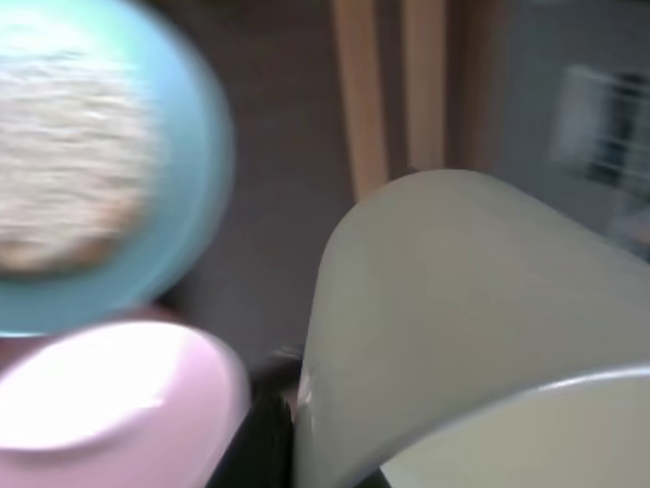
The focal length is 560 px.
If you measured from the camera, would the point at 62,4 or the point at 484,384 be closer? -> The point at 484,384.
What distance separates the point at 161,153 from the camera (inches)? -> Its depth is about 8.6 inches.
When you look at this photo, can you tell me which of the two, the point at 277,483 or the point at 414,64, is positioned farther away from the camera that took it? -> Looks like the point at 414,64.
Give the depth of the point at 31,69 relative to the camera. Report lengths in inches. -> The point at 31,69 sits about 7.3 inches away.
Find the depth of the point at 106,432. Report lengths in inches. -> About 10.3 inches.
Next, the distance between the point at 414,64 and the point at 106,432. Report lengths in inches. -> About 9.7 inches apart.
